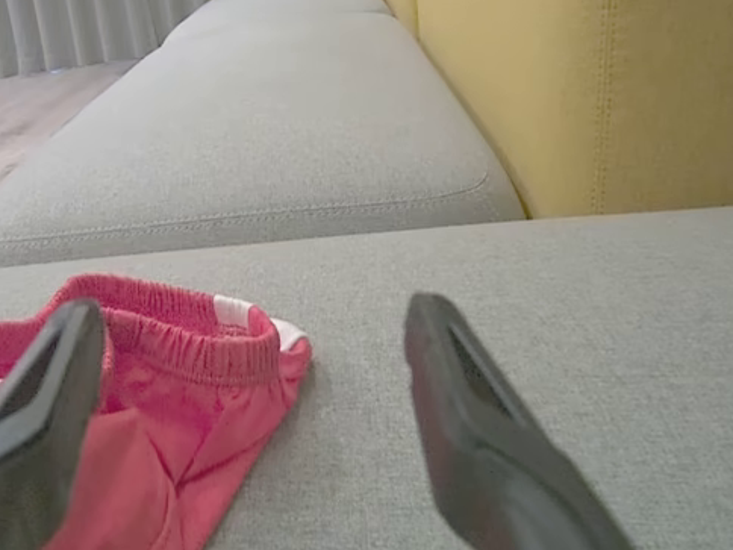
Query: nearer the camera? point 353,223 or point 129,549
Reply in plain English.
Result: Looks like point 129,549.
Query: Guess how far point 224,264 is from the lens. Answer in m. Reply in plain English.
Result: Maybe 0.459 meters.
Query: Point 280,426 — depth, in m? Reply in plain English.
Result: The depth is 0.297 meters.
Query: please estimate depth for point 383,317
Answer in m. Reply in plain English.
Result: Somewhere near 0.370 meters.
